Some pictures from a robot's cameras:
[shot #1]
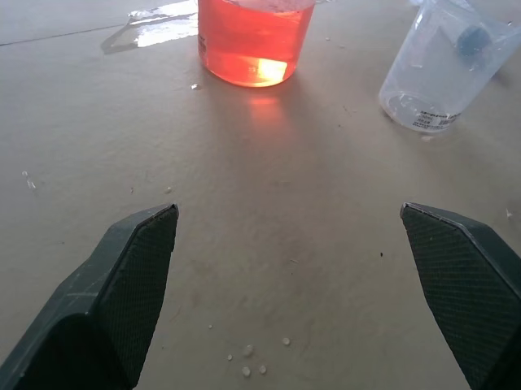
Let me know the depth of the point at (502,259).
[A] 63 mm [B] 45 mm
A
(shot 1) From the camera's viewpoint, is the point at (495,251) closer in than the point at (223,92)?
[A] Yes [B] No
A
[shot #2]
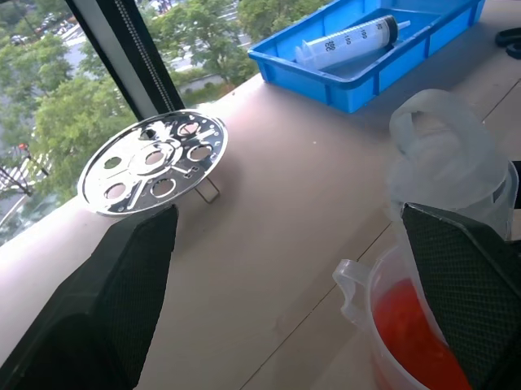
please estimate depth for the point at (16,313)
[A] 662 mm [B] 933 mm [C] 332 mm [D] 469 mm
C
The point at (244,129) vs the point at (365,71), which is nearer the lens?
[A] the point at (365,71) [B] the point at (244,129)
A
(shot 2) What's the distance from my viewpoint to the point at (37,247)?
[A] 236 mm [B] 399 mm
B
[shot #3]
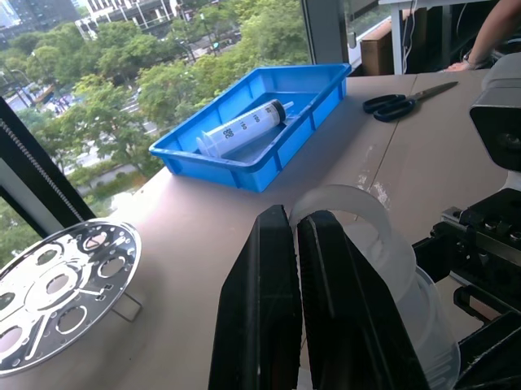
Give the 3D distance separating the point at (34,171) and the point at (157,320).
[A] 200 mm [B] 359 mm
B
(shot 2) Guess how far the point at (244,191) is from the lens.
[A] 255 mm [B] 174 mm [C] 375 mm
C
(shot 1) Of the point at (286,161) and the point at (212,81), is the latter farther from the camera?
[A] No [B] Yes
B
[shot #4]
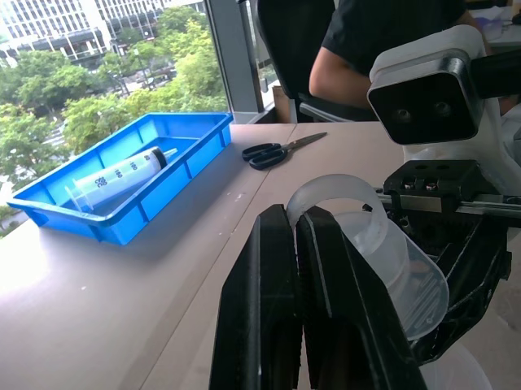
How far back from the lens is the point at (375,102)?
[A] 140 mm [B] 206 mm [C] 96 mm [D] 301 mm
A
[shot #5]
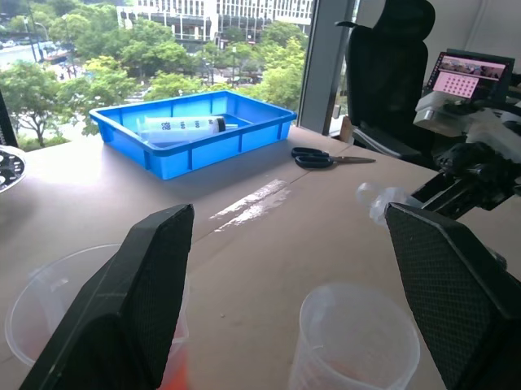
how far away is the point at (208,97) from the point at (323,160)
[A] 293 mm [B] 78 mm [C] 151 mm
A
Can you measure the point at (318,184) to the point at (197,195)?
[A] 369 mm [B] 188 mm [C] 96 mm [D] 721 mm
B
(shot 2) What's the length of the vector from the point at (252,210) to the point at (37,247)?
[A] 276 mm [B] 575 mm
A
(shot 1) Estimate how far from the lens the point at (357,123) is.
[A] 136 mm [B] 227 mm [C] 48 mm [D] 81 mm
B
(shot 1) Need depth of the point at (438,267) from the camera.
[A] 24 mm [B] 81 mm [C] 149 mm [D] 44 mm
B
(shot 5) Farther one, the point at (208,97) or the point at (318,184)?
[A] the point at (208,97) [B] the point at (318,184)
A
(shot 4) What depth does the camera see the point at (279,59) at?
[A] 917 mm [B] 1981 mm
A
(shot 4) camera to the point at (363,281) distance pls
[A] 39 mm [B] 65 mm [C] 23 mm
B
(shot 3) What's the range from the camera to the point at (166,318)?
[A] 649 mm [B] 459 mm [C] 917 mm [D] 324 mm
D
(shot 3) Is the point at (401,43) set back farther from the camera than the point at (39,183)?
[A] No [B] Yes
B
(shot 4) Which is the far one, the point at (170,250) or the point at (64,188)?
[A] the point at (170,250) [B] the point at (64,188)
B
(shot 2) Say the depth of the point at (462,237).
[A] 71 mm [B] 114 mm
A
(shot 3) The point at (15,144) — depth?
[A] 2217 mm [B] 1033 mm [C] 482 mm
C
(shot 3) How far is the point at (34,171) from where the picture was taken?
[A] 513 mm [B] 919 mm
A
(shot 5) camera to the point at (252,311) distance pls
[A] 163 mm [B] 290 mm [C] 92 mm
B
